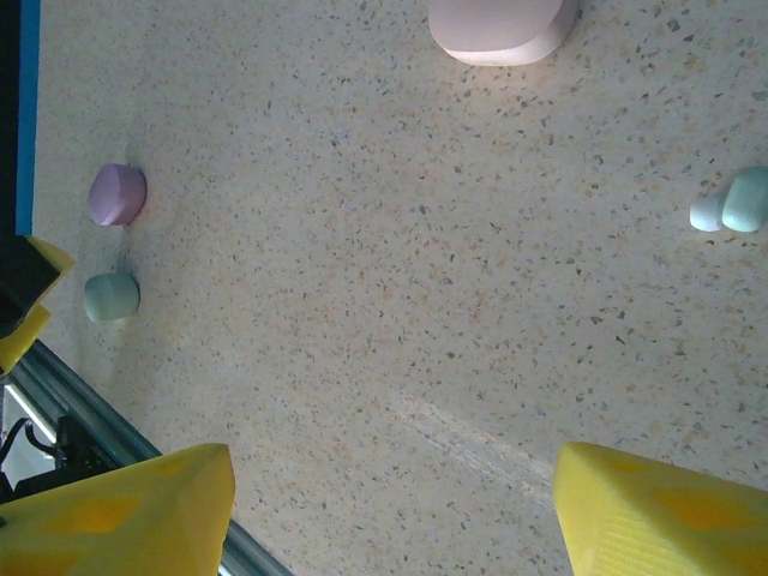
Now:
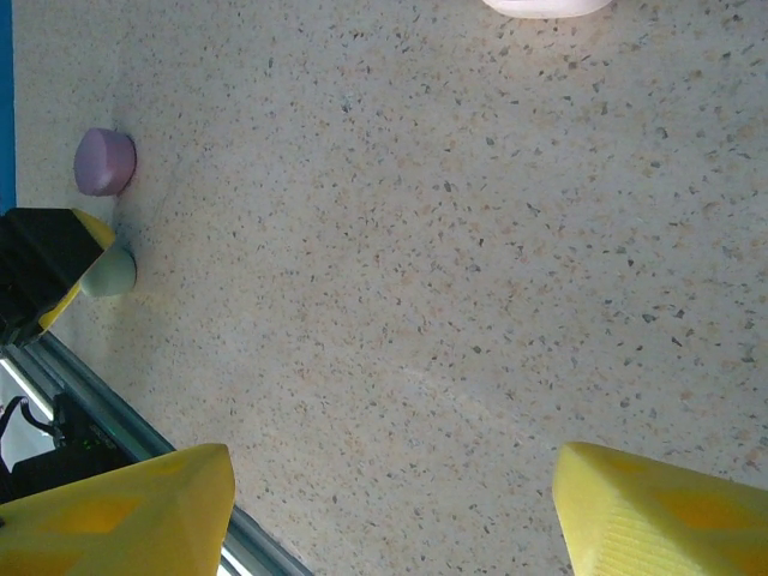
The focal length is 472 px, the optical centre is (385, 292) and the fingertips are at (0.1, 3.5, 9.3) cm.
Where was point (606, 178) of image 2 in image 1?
[555, 198]
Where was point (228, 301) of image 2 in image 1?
[227, 320]
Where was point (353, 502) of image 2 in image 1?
[341, 507]
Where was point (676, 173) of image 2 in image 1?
[611, 193]
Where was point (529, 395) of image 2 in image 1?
[497, 395]
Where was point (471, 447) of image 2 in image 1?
[447, 446]
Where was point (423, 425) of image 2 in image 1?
[404, 428]
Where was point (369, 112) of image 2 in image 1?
[354, 146]
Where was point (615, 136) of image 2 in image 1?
[560, 162]
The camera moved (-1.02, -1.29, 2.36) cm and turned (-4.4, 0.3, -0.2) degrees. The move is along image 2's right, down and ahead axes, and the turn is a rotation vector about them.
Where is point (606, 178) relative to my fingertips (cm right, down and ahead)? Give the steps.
Match in image 1: (555, 198)
Lens distortion: small
With the camera's turn undone = (555, 198) rotated by (4.4, -0.3, 0.2) degrees = (556, 160)
Shift in x = 556 - 606 = -50 px
Pixels from centre = 556 - 385 = 171 px
Depth = (focal length * move right - pixels from centre * move ahead) / shift = (472 * (-1.02) - 171 * 2.36) / (-50) = (-481.44 - 403.56) / (-50) = -885 / (-50) = 17.7 cm
Right of the camera = (x - centre x) * depth / focal length = (606 - 385) * 17.7 / 472 = 8.3 cm
Down from the camera = (y - centre y) * depth / focal length = (178 - 292) * 17.7 / 472 = -4.3 cm
From the fingertips = (right, down, depth) - fingertips = (8.3, -4.3, 17.7) - (0.1, 3.5, 9.3) = (8.2, -7.8, 8.4) cm
Between the fingers? no
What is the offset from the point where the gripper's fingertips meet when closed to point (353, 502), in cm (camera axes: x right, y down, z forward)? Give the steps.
Match in image 1: (341, 507)
Lens distortion: small
With the camera's turn undone = (341, 507) rotated by (4.4, -0.3, 0.2) degrees = (339, 465)
Shift in y = 465 - 502 = -37 px
Pixels from centre = 465 - 292 = 173 px
Depth = (focal length * move down - pixels from centre * move ahead) / shift = (472 * (-1.29) - 173 * 2.36) / (-37) = (-608.88 - 408.28) / (-37) = -1017.16 / (-37) = 27.5 cm
Right of the camera = (x - centre x) * depth / focal length = (353 - 385) * 27.5 / 472 = -1.9 cm
Down from the camera = (y - centre y) * depth / focal length = (502 - 292) * 27.5 / 472 = 12.2 cm
From the fingertips = (right, down, depth) - fingertips = (-1.9, 12.2, 27.5) - (0.1, 3.5, 9.3) = (-2.0, 8.7, 18.2) cm
Between the fingers? no
